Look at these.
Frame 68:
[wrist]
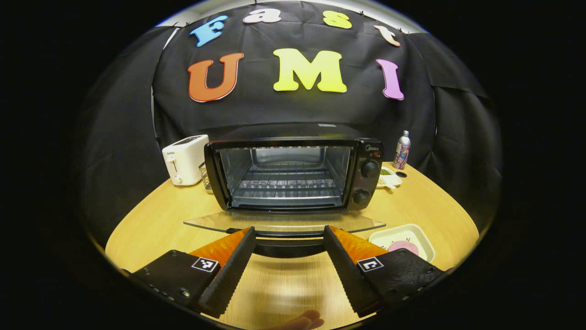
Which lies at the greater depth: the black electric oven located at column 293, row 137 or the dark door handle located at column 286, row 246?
The black electric oven.

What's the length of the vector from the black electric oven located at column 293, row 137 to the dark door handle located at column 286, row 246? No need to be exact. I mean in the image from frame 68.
7 inches.

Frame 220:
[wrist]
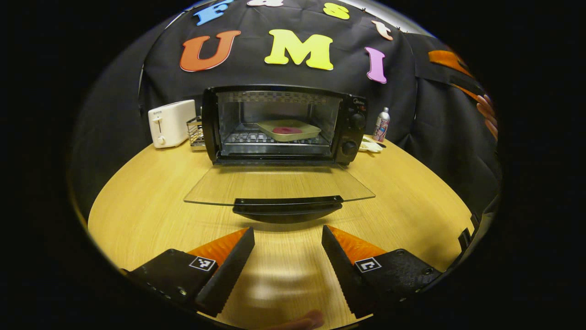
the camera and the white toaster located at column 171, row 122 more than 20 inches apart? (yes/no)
No.

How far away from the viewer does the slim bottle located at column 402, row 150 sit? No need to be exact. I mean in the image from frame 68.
17 inches.

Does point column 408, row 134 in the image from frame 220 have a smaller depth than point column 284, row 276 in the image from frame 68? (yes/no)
No.

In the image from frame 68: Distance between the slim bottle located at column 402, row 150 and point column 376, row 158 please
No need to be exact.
14 inches.

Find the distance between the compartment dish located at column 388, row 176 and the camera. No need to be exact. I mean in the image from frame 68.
15 inches.

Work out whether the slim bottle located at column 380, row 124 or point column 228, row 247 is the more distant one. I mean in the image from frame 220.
The slim bottle located at column 380, row 124.

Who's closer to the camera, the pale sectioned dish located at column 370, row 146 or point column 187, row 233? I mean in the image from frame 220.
Point column 187, row 233.

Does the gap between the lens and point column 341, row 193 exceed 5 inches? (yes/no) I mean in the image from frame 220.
Yes.

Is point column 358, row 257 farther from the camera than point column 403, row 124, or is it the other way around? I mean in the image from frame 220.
Point column 403, row 124.

